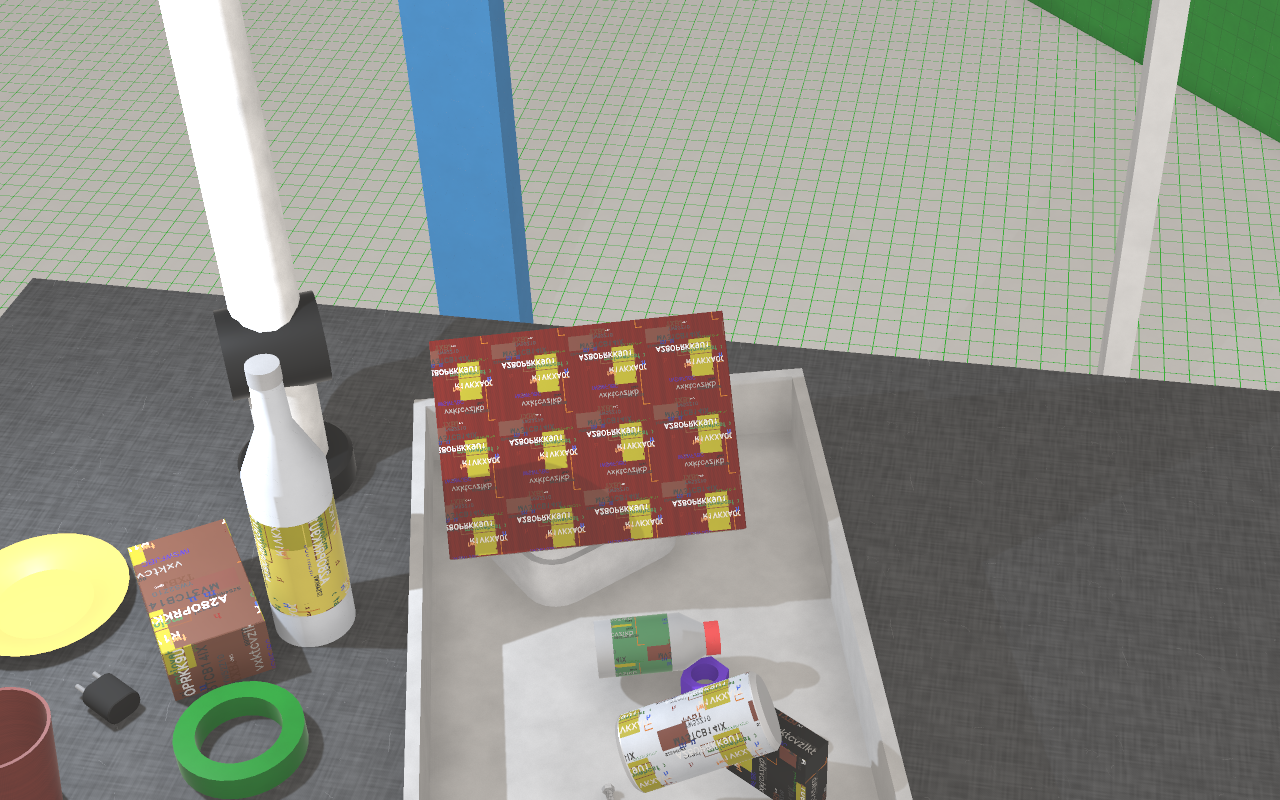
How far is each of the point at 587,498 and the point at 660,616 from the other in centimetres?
13.1

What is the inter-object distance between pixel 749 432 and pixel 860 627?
37.2 centimetres

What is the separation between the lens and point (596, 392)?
164.5cm

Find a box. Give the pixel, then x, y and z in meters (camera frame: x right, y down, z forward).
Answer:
(201, 609), at (-0.397, 0.190, 1.626)

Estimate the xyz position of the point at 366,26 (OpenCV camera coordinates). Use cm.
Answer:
(-71.1, -97.1, 466.7)

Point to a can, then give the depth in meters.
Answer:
(697,732), 1.421 meters

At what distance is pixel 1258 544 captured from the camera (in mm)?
1728

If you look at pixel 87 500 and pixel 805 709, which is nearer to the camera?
pixel 805 709

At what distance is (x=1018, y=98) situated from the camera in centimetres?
423.5

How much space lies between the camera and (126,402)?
6.480 ft

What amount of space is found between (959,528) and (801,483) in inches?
6.53

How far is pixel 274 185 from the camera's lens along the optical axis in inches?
66.13

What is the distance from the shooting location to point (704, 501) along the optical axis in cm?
163.6

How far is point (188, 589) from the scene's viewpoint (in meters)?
1.648

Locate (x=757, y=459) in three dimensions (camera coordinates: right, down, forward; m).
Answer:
(0.121, 0.061, 1.852)

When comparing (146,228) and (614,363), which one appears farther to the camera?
(146,228)

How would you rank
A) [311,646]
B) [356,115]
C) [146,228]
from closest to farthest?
[311,646], [146,228], [356,115]

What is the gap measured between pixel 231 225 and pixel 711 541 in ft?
1.797

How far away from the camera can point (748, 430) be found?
6.175 ft
